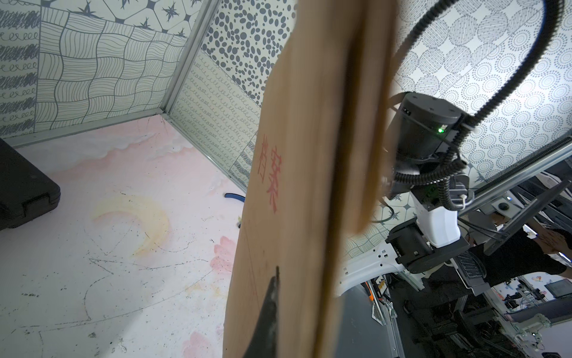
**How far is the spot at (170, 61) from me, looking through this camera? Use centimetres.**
67.6 cm.

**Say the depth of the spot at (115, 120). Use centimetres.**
62.1 cm.

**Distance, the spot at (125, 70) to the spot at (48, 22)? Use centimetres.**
19.9 cm.

